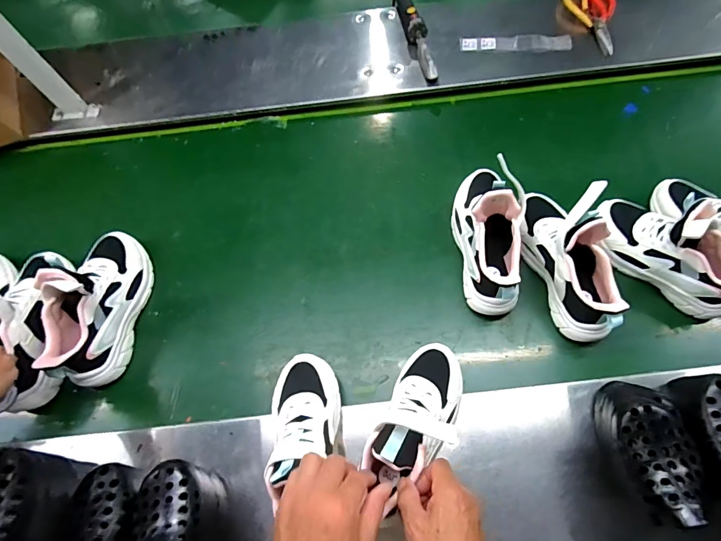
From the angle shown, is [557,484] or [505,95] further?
[505,95]

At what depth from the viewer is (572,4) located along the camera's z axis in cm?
79.5

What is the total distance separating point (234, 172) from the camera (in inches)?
31.52

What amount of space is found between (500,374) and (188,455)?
0.450 meters

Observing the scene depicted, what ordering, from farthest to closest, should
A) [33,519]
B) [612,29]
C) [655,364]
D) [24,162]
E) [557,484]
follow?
[24,162]
[612,29]
[655,364]
[557,484]
[33,519]

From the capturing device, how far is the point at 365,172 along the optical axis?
75.2 centimetres

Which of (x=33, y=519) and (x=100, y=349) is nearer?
(x=33, y=519)

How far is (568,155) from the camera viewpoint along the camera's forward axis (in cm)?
74.3

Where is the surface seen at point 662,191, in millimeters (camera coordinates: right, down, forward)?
(478, -126, 617)

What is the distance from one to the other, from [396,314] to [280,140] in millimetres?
416

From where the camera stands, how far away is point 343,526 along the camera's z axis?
1.128 feet

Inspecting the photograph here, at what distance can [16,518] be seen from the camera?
0.427 m

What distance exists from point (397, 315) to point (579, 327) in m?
0.265

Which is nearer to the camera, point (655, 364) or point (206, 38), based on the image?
point (655, 364)

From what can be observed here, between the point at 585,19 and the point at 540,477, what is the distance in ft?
2.748

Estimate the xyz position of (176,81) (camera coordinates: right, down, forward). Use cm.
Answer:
(-35.9, -37.1, 85.5)

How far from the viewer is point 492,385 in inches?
22.65

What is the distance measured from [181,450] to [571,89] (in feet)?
2.950

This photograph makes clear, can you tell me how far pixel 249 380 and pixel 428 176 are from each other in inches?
17.95

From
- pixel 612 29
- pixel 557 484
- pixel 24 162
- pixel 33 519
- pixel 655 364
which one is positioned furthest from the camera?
pixel 24 162

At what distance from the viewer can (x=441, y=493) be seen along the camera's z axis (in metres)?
0.399

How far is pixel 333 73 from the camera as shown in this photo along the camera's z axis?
2.694 feet

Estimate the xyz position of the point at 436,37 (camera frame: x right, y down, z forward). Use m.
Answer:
(0.153, -0.459, 0.817)
